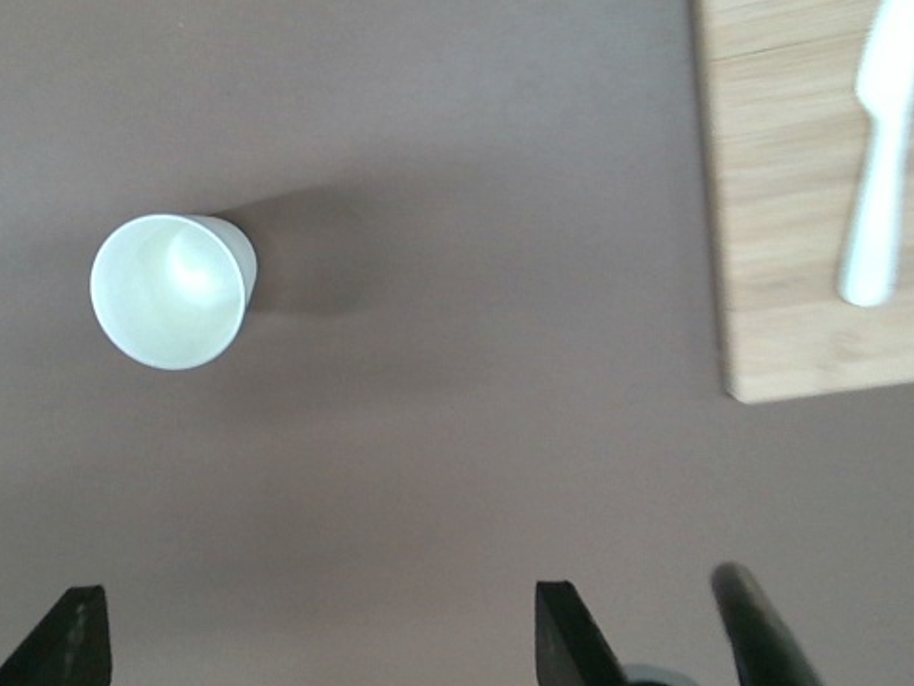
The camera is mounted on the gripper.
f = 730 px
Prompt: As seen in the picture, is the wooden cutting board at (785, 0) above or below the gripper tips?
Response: Above.

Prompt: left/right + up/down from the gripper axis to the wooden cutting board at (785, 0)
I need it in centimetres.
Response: Right: 21.4 centimetres and up: 19.6 centimetres.

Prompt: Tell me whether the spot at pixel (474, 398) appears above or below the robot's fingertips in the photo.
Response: Above.

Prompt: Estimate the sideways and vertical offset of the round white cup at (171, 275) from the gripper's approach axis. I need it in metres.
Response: Left: 0.101 metres and up: 0.061 metres.

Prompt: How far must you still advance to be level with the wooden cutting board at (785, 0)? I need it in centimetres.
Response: 20.5 centimetres.

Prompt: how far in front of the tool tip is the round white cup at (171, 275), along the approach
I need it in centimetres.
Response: 26.5 centimetres.

